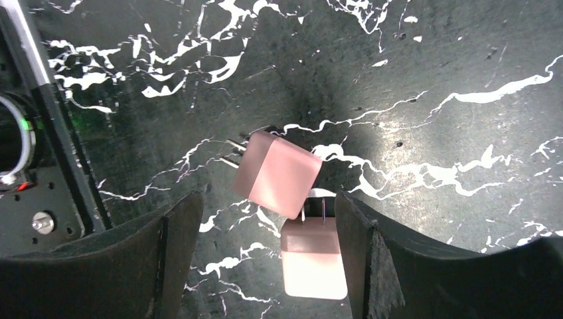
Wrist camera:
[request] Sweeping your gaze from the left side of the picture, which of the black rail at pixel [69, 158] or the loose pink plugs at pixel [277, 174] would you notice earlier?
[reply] the black rail
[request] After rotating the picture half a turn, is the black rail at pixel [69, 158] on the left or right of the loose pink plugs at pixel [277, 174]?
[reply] right
